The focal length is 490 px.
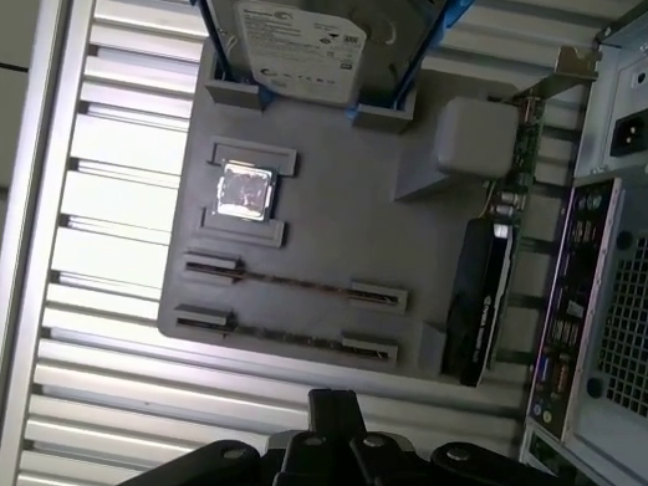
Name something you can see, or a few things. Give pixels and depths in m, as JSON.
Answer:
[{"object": "processor", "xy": [245, 190], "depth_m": 0.315}, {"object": "ram", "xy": [297, 282], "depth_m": 0.327}, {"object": "blue-framed hard drive", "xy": [315, 31], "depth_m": 0.225}, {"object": "expansion card", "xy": [485, 298], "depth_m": 0.262}, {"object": "gray parts holder", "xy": [310, 219], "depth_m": 0.328}]

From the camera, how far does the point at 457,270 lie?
30.8 centimetres

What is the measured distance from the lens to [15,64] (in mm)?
1103

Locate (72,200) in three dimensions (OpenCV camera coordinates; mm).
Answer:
(-172, -29, 326)

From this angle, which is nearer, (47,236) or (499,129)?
(499,129)

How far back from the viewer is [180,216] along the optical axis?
0.322m

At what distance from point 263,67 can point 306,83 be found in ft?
0.093

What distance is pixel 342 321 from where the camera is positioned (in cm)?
32.9

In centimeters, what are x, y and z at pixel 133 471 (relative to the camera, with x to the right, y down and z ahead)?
(-13.3, 15.9, 33.0)

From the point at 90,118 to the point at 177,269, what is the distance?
0.392ft

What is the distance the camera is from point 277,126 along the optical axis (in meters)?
0.326

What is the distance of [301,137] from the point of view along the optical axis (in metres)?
0.327

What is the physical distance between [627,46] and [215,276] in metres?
0.303

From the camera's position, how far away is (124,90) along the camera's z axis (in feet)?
1.076

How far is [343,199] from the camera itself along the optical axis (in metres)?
0.329

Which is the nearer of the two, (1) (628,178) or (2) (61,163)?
(1) (628,178)

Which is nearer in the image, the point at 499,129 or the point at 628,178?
the point at 499,129

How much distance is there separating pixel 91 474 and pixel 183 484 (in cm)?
29.7
